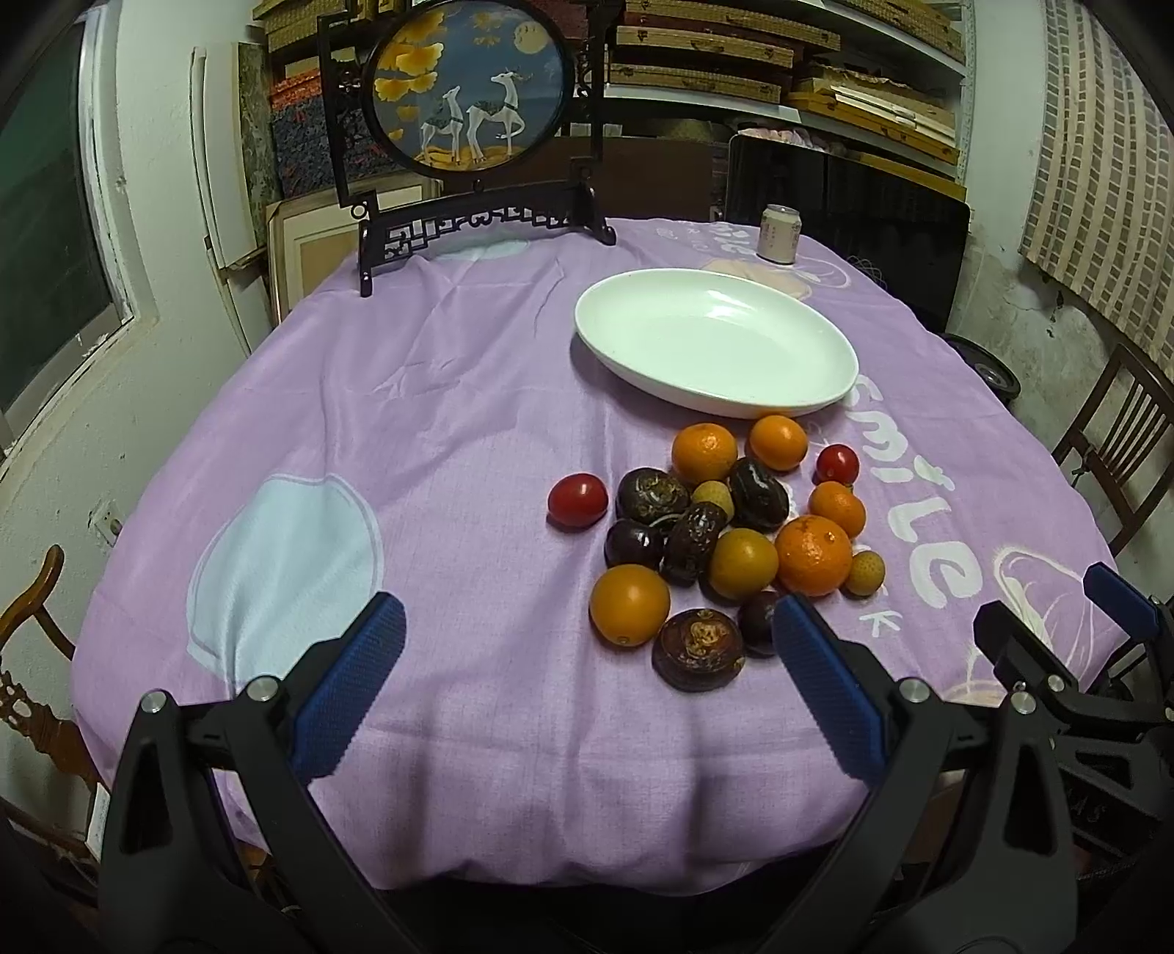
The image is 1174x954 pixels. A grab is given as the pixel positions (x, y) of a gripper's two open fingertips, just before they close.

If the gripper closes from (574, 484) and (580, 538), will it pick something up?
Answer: Yes

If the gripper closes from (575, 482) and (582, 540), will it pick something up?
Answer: Yes

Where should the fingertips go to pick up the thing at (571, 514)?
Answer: [[569, 470], [583, 557]]

